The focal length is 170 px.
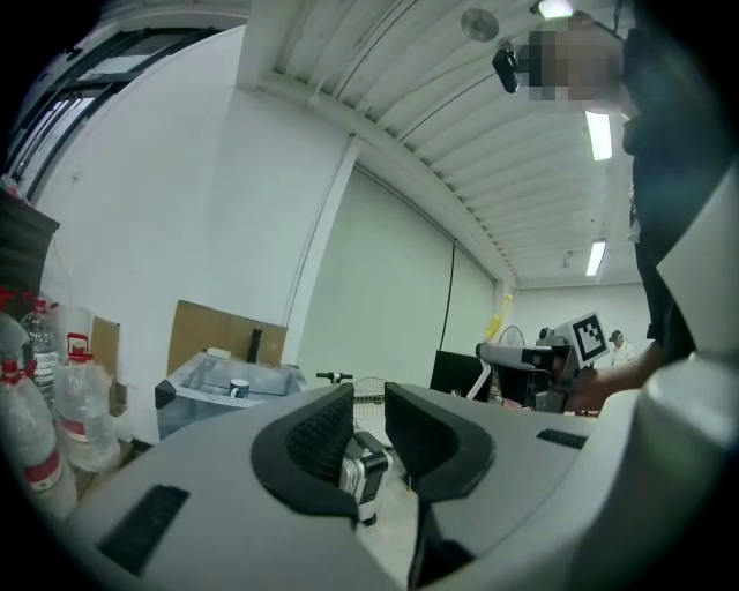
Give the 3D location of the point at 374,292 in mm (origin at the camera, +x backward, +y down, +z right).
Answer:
(-1553, -18, 48)

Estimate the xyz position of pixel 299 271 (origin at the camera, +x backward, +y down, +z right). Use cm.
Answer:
(-102.2, -14.0, -42.6)

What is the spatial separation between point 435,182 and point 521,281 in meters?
3.623

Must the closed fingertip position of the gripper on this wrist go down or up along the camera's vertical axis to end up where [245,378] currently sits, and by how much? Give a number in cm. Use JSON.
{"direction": "down", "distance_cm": 33.9}

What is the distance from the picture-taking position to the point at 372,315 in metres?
1.531

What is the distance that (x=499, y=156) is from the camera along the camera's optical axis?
4.036ft

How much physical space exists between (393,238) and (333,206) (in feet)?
2.498

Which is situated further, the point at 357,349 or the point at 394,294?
the point at 394,294

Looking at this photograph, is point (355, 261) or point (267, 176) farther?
point (355, 261)

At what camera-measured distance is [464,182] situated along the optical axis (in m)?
1.728

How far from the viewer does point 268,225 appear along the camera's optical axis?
92.8cm

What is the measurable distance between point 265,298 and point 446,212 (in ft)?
7.009

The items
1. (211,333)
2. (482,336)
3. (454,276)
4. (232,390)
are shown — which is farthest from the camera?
(482,336)

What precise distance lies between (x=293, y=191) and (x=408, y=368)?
190.3 centimetres

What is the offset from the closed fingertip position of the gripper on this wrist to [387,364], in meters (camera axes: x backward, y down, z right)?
(-1.497, 0.618, 0.166)

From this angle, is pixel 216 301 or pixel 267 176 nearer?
pixel 216 301

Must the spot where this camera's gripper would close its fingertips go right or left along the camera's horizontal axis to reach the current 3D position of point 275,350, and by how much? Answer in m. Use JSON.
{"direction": "left", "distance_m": 0.531}

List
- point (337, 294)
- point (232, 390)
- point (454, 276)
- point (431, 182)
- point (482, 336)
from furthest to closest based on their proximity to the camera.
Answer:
point (482, 336)
point (454, 276)
point (431, 182)
point (337, 294)
point (232, 390)

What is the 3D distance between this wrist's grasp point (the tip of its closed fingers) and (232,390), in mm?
724

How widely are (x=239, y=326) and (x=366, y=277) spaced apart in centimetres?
102.6

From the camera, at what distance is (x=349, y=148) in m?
1.222

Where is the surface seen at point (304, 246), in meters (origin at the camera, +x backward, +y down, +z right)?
(-1.051, -0.307, -0.413)

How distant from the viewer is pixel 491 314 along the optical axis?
317.9 centimetres

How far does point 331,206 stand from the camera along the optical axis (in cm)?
112.3

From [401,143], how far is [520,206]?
1714 millimetres

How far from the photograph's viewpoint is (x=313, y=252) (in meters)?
1.044

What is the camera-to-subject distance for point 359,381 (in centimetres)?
140.3
